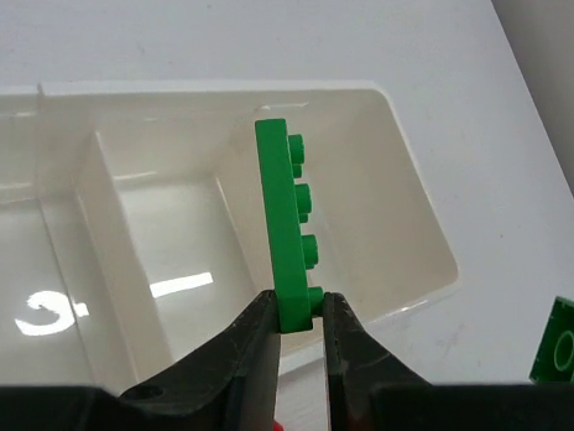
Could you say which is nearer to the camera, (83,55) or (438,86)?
(83,55)

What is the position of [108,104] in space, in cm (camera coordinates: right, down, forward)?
(-7.8, -4.8, 22.4)

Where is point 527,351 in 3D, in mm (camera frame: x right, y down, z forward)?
(228, 128, 433)

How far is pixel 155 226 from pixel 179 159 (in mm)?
43

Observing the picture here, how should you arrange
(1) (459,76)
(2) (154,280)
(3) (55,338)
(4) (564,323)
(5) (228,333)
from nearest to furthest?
(5) (228,333)
(4) (564,323)
(3) (55,338)
(2) (154,280)
(1) (459,76)

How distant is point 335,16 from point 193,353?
43.6cm

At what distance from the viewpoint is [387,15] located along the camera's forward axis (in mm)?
514

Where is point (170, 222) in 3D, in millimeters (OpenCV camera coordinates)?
(-72, 5, 306)

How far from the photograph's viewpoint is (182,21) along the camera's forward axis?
37.5 cm

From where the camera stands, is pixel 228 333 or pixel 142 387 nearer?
pixel 142 387

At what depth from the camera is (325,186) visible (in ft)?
1.186

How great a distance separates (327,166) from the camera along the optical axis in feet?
1.162

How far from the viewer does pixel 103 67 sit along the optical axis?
1.077 ft

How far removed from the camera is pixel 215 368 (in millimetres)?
86

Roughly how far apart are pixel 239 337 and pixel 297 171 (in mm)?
65

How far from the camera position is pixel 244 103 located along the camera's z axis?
266mm

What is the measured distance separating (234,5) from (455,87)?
0.263 metres

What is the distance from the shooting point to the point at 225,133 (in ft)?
0.941

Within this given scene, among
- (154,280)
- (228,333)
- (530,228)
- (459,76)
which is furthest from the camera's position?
(459,76)

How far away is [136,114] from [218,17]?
19.0 cm

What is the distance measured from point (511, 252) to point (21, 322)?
428 mm

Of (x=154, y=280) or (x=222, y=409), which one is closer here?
(x=222, y=409)

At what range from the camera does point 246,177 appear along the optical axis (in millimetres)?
297
